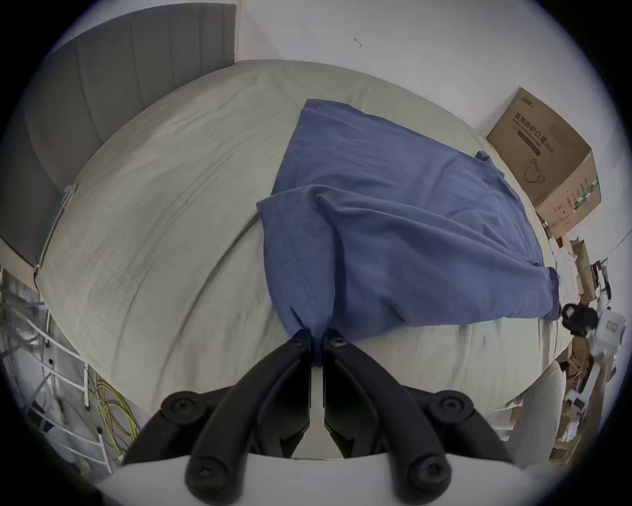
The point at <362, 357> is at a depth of 2.9 in.
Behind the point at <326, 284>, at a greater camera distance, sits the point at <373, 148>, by 4.2 in.
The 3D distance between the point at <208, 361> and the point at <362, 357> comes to 4.0 in.
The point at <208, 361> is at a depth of 3.9 in.
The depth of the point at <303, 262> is 4.9 in.
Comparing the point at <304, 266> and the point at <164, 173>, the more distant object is the point at <164, 173>.
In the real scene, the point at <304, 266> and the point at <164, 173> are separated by 8.0 in, point to point.
